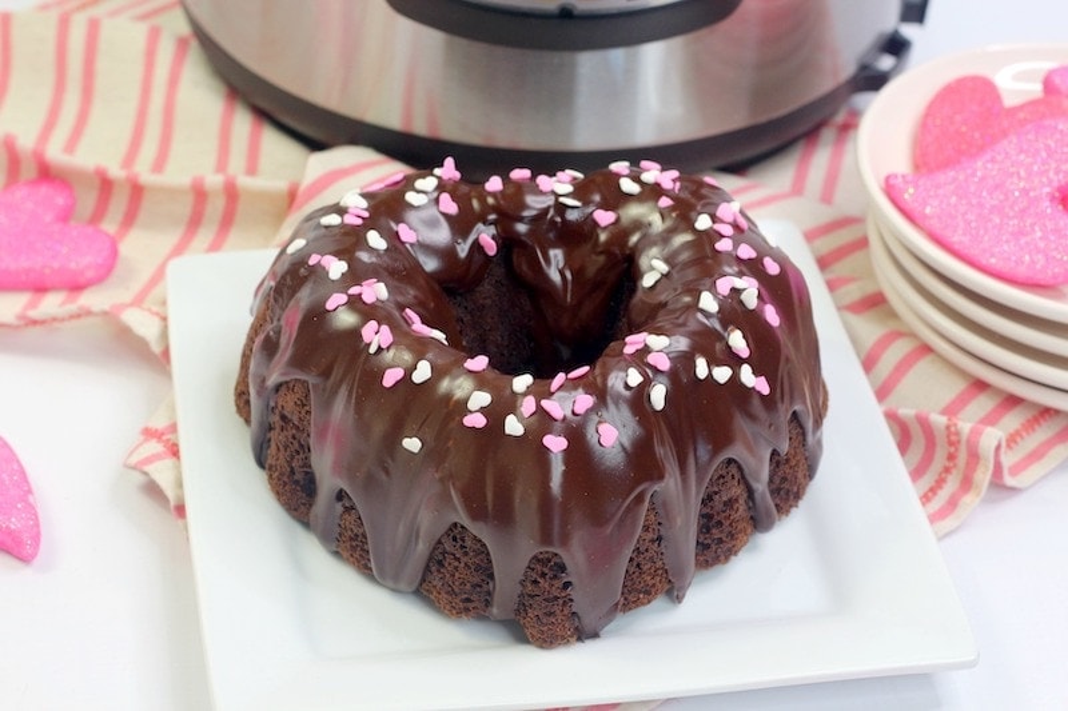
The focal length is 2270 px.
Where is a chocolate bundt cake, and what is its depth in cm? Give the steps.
Pixel: (536, 388)
Edges: (239, 380), (824, 392)
Span in the image = √((824 - 239)² + (392 - 380)²) = 585 px
True span ≈ 18.5 cm
Distance from the camera = focal length × true span / span in the image = 2270 × 18.5 / 585 = 71.8 cm
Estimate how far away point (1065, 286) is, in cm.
80.4
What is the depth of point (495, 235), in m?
0.768
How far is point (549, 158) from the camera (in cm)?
85.9
